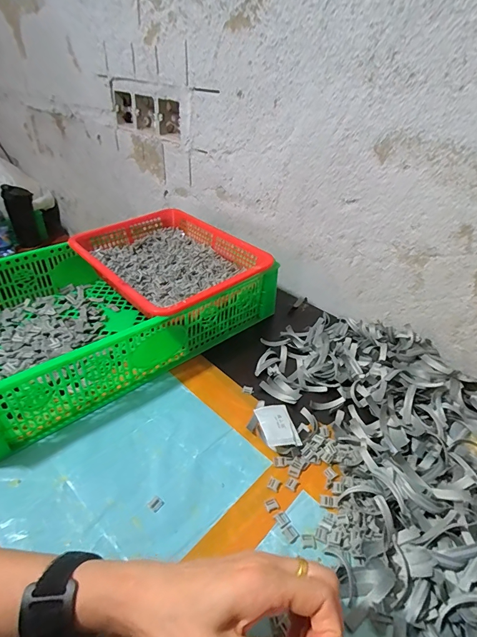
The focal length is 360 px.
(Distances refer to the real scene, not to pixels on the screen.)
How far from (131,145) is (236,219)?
36.6cm

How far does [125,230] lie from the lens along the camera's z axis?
0.682 m

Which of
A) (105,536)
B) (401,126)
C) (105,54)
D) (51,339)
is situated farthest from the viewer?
(105,54)

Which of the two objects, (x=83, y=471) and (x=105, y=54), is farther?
(x=105, y=54)

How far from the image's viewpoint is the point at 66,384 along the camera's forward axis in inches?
16.72

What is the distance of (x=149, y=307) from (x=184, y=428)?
16.4 cm

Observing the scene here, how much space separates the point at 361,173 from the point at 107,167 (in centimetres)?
73.7

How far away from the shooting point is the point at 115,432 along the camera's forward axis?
435mm

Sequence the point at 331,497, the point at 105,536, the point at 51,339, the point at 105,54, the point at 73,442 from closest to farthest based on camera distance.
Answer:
the point at 105,536
the point at 331,497
the point at 73,442
the point at 51,339
the point at 105,54

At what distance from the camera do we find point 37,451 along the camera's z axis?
0.410 meters

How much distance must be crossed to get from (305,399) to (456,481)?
184 millimetres

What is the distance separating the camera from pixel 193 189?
79.9cm

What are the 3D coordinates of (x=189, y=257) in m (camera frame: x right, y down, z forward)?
(-0.089, -0.110, 0.659)

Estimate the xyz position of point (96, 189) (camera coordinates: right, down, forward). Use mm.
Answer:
(-401, -365, 1026)

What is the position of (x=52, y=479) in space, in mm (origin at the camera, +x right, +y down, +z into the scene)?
(-197, 170, 384)

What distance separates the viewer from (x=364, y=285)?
60.1cm

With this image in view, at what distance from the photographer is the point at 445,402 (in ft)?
1.540

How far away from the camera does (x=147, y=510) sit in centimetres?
36.3

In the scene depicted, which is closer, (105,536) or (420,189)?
(105,536)

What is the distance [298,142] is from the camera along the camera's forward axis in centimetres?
58.4

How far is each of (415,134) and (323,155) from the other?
138mm

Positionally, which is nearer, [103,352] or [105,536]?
[105,536]

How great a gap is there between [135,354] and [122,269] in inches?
8.57
